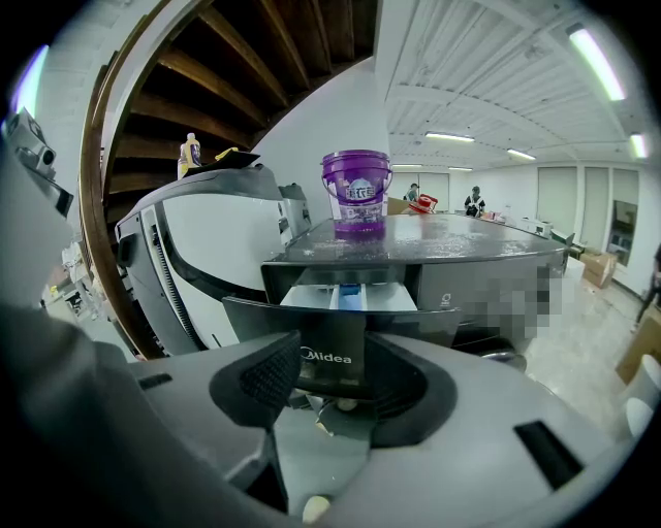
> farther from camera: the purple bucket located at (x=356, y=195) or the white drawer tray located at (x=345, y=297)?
The purple bucket.
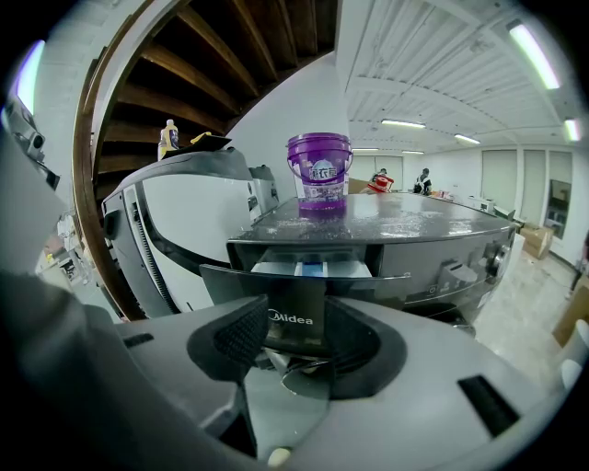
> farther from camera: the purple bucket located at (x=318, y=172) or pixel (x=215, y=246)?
Pixel (x=215, y=246).
